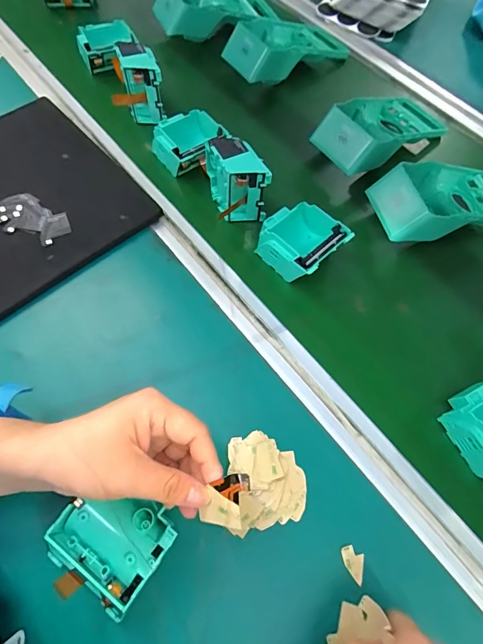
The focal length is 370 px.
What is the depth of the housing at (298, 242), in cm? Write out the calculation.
Edge pixels: (269, 266), (328, 214)
Real span ≈ 8.4 cm
Apparent span = sqrt((328 - 269)^2 + (266 - 214)^2) = 79 px
Depth = focal length * real span / apparent span = 370 * 8.4 / 79 = 39.3 cm
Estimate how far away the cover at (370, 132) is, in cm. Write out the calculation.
Edge pixels: (309, 140), (446, 129)
Real span ≈ 17.5 cm
Apparent span = sqrt((446 - 309)^2 + (140 - 129)^2) = 137 px
Depth = focal length * real span / apparent span = 370 * 17.5 / 137 = 47.3 cm
